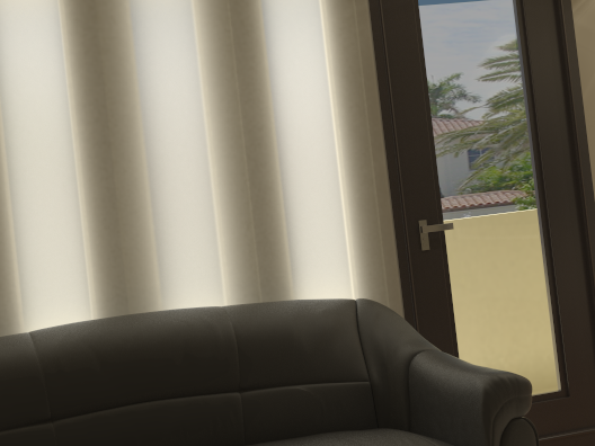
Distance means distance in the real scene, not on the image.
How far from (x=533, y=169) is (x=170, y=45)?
5.79 ft

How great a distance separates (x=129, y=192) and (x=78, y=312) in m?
0.51

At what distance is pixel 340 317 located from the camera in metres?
3.85

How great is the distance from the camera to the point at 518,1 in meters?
4.61

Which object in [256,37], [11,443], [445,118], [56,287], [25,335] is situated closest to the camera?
[11,443]

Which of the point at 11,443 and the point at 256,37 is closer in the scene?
the point at 11,443

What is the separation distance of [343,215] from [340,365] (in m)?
0.74

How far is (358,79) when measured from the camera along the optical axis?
4261 mm

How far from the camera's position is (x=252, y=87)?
13.4 feet

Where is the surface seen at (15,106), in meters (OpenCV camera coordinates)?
(-1.08, -0.45, 3.76)

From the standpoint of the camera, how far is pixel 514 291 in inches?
180

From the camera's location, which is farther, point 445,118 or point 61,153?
point 445,118

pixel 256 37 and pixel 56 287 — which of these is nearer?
pixel 56 287

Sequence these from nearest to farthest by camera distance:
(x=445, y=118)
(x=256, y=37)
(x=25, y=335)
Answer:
(x=25, y=335) < (x=256, y=37) < (x=445, y=118)

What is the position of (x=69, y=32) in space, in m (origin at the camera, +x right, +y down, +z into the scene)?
(-0.89, -0.75, 3.84)

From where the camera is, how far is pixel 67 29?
3.84 meters

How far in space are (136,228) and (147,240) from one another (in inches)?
2.5

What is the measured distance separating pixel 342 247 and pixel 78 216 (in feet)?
3.65

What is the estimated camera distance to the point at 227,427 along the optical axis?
3.54 meters

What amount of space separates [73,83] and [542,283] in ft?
7.47

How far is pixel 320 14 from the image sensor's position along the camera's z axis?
13.8 feet

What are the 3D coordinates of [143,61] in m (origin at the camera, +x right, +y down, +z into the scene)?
(-0.61, -0.64, 3.94)

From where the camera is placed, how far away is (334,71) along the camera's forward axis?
4.22 meters
